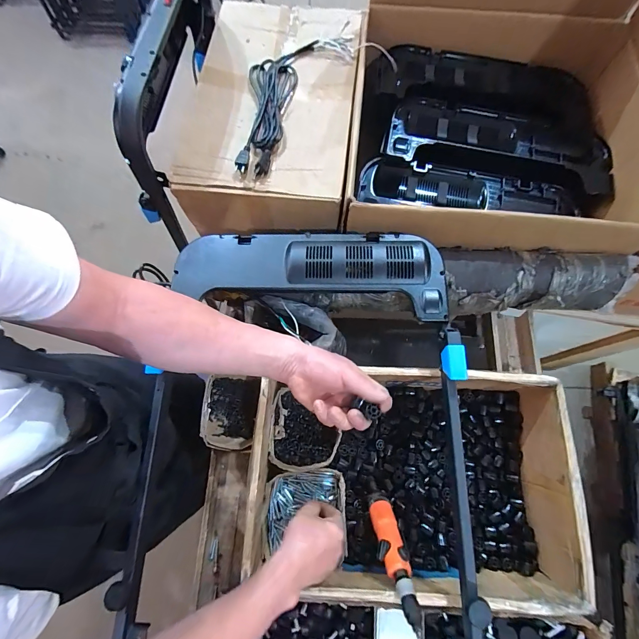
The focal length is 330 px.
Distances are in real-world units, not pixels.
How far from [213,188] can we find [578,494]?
819 millimetres

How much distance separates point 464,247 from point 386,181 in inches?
10.30

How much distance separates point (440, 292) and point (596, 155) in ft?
1.78

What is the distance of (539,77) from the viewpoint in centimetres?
76.4

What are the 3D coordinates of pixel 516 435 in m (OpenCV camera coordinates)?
(0.395, 0.233, 0.648)

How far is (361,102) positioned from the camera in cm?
73.1

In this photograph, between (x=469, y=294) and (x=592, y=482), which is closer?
(x=469, y=294)

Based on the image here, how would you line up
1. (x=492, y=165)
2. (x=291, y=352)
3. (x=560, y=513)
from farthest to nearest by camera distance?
1. (x=492, y=165)
2. (x=560, y=513)
3. (x=291, y=352)

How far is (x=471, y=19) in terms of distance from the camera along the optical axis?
74.8 cm

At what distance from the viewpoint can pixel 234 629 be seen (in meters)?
0.35

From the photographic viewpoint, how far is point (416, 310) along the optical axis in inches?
21.91

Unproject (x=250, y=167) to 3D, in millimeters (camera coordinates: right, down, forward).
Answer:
(-134, -299, 658)

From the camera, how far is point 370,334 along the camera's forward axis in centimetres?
88.7

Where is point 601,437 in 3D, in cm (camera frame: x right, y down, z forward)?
(108.2, 45.4, 124.1)

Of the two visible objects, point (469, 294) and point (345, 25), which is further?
point (345, 25)

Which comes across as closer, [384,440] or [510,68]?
[384,440]

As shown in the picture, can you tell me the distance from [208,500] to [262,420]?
0.30m

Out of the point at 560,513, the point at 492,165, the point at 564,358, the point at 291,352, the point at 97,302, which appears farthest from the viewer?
the point at 564,358

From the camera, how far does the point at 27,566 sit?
266 millimetres

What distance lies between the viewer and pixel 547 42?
2.538 ft

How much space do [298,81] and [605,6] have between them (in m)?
0.66

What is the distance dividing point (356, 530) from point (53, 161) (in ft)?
7.96

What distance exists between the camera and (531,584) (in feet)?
1.78
